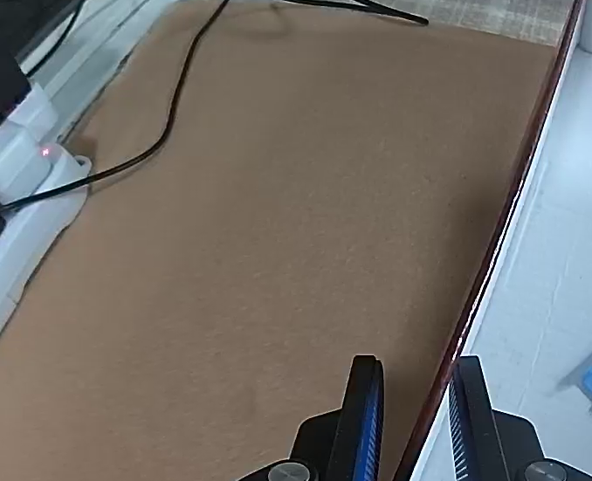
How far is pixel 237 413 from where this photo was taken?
21.0cm

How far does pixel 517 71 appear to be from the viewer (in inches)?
11.14

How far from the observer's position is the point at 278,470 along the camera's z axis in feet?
0.276

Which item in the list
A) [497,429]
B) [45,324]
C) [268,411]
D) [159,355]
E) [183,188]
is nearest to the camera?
[497,429]

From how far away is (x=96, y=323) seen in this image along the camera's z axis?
0.247 metres

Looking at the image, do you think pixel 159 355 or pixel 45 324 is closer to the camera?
pixel 159 355

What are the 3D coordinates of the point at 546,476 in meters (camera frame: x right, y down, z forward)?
(0.037, 0.037, 0.071)

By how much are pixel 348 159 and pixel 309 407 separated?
126mm

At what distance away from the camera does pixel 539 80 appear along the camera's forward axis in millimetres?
276

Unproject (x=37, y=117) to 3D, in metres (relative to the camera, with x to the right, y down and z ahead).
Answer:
(-0.152, -0.068, 0.278)

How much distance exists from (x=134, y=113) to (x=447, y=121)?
19.1cm

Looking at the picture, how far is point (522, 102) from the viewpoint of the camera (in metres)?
0.269

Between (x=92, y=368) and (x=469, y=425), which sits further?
(x=92, y=368)

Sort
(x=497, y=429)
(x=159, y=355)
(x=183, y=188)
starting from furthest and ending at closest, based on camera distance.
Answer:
(x=183, y=188) → (x=159, y=355) → (x=497, y=429)

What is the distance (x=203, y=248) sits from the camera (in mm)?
258

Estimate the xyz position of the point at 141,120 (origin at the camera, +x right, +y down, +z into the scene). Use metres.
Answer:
(-0.098, -0.072, 0.318)

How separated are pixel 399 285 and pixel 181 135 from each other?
0.157 metres

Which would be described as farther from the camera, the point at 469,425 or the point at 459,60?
the point at 459,60

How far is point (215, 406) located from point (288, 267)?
0.070 meters

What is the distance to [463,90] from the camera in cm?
28.1

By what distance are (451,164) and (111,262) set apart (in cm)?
17.9

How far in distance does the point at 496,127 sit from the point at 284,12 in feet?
0.585

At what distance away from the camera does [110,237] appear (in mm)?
274
